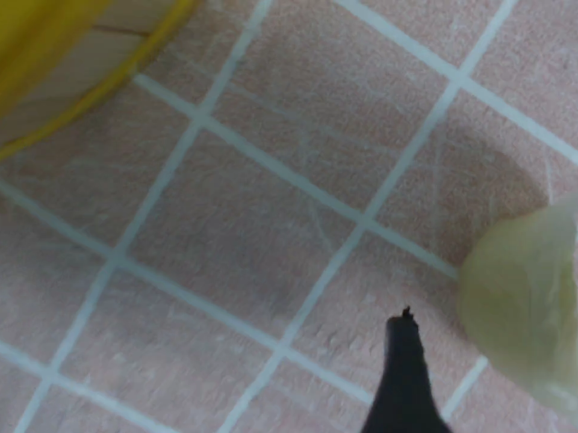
Does the spot at pixel (406,377) appear closer to the camera than the spot at pixel (439,69) in this picture?

Yes

Does the gap between the lens and the spot at pixel (139,175) exceed 8.1 centimetres?

Yes

distance camera the spot at pixel (345,285)
No need to be exact.

Somewhere near 15 centimetres.

Range to the spot at pixel (105,217)? No need to be exact.

Approximately 15 centimetres.

How far does the camera sit from the spot at pixel (27,288)? No need to be exact.

It's roughly 15 centimetres from the lens.

Report the point-to-point distance between the spot at pixel (139,175) and the spot at pixel (286,148). No need to be exact.

It's about 4 centimetres.

30 centimetres: is the spot at pixel (286,148) farther than that from the camera?

No

What's the distance between the spot at pixel (345,285) and the spot at pixel (406,377)? No need to be exact.

Somewhere around 6 centimetres.

